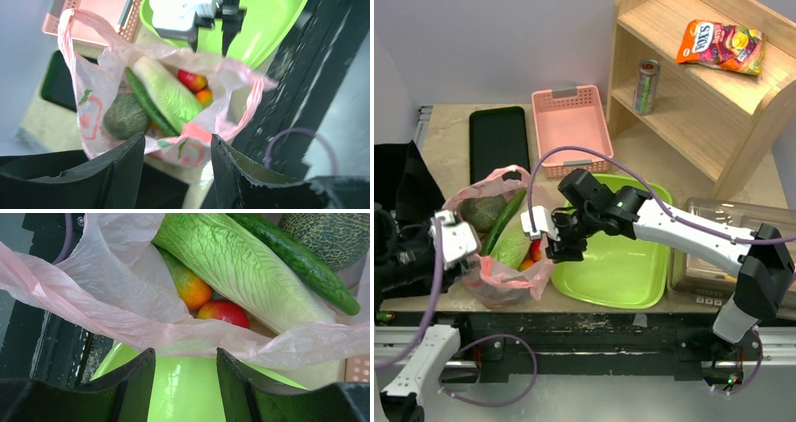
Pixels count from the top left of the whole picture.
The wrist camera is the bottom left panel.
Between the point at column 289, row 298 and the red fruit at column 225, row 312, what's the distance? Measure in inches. roughly 3.1 inches
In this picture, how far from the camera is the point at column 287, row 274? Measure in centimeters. Depth: 23.0 centimeters.
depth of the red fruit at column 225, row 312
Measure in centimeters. Roughly 24.5 centimeters.
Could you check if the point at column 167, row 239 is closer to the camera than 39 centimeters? yes
